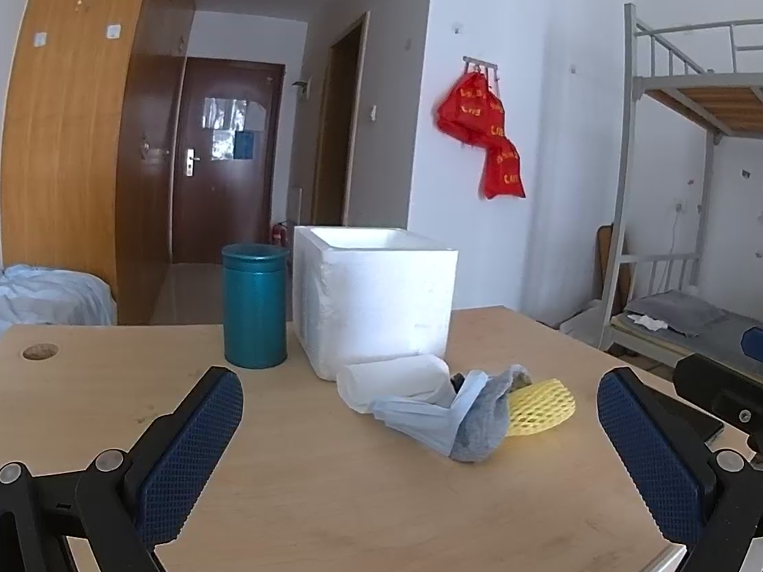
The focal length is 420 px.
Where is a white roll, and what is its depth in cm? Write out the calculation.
Pixel: (393, 381)
Endpoints: (337, 391), (450, 376)
Span in the image = sqrt((450 - 337)**2 + (391 - 376)**2) = 114 px
Physical span ~ 12.9 cm
Depth = focal length * physical span / span in the image = 420 * 12.9 / 114 = 47.5 cm
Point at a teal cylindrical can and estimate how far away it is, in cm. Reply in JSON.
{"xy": [255, 305], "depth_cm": 47.1}
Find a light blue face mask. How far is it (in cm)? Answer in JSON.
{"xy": [425, 414], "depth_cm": 34.9}
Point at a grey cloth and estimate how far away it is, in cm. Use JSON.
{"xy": [486, 421], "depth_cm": 36.5}
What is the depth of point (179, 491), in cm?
7.0
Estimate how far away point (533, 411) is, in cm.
37.7
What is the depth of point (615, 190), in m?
2.528
